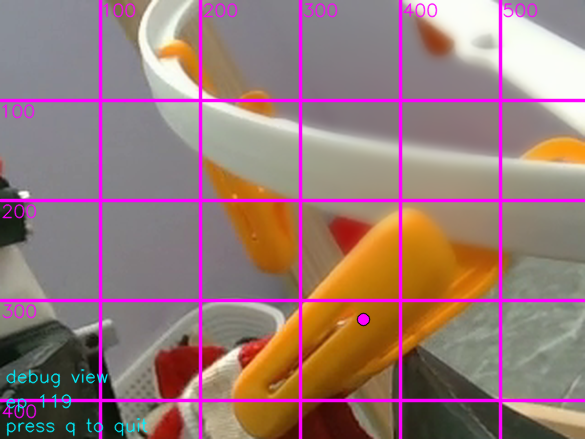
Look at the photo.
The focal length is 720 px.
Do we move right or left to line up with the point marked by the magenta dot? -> I'm going with right.
